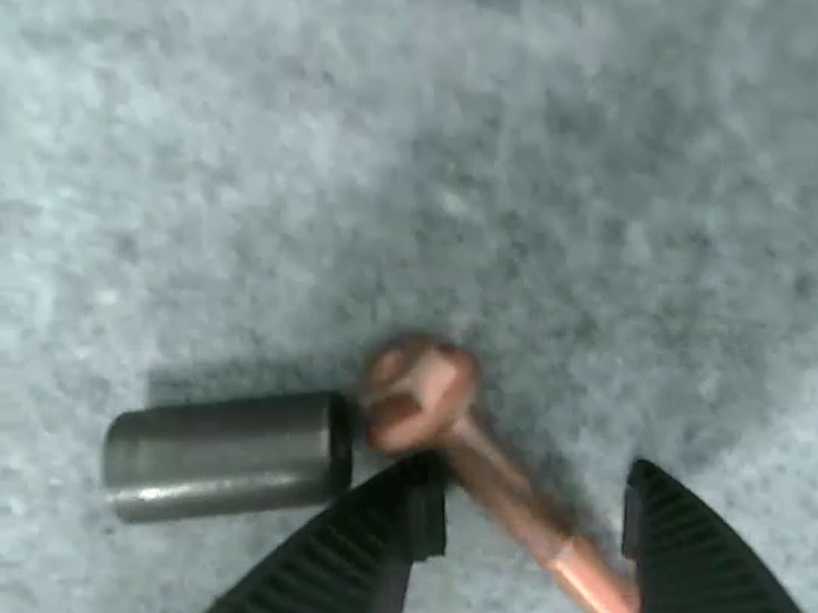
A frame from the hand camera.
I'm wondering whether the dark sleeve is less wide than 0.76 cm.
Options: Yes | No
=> No
